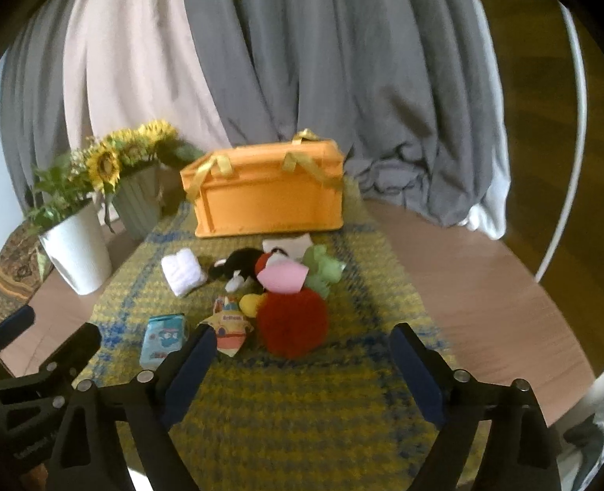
Depth of pixel x=441, y=241 from the viewer (centimetres)? Number only.

41.9

Determine whether the folded white cloth @ x=181, y=272 or pixel x=314, y=398 is closer to the camera.

pixel x=314, y=398

How much extra distance from the camera does the orange fabric box @ x=268, y=195 have compared with the round wooden table @ x=476, y=302 (centimetres)? Number only.

13.4

Give the 3D distance separating the orange fabric box @ x=268, y=195 and the red fluffy ball @ x=293, y=323. Give it in centimetres. Number only.

25.7

What's the range from the camera to the yellow-and-blue woven mat @ x=299, y=404 (centimetres)? Number only.

18.7

the depth at the printed pouch @ x=230, y=327 (centimetres)? Number only.

23.3

Please tell me the depth of the black mouse plush @ x=240, y=264 as seen from the camera. Give it in centimetres. Number only.

29.9

So how far is the yellow-and-blue woven mat @ x=299, y=404 from the light blue tissue pack @ x=163, y=339 (centimetres)? Number only.

15.9

